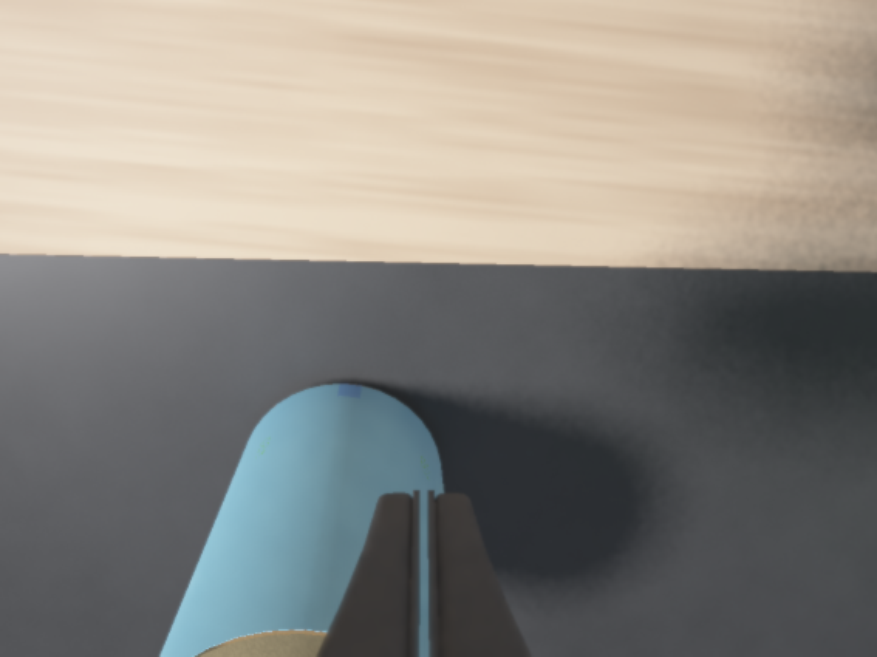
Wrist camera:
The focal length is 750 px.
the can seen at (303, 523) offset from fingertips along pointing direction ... 0.055 m
